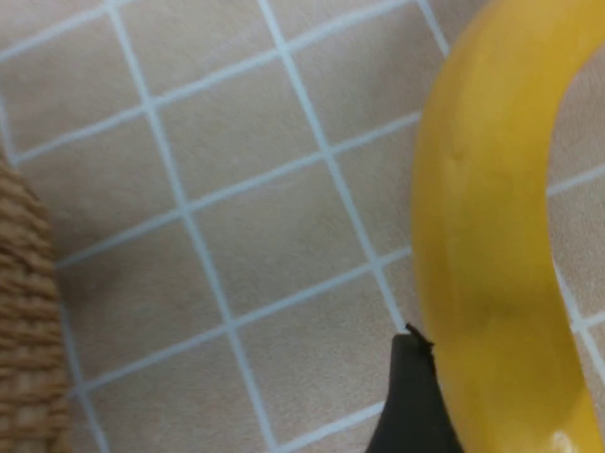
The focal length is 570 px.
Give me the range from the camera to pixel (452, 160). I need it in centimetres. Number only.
13.3
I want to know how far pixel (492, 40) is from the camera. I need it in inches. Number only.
5.5
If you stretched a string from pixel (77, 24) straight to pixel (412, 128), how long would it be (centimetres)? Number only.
12.8
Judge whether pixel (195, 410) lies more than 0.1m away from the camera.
Yep.
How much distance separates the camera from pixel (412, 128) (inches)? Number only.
7.4
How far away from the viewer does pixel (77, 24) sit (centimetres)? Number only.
21.3
